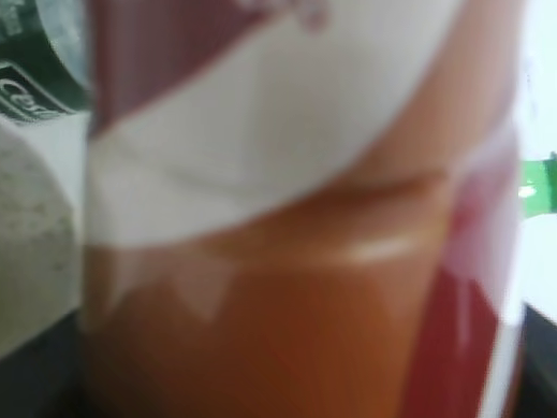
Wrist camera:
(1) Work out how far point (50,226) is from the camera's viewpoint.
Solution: Roughly 6 inches
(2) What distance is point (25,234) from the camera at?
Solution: Roughly 6 inches
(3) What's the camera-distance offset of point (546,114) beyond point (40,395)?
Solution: Roughly 11 inches
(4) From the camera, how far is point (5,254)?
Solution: Roughly 6 inches
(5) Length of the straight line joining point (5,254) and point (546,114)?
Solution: Roughly 14 inches
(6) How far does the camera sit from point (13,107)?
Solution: Roughly 7 inches
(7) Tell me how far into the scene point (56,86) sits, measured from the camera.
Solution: Roughly 7 inches
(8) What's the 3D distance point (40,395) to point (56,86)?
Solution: Roughly 5 inches
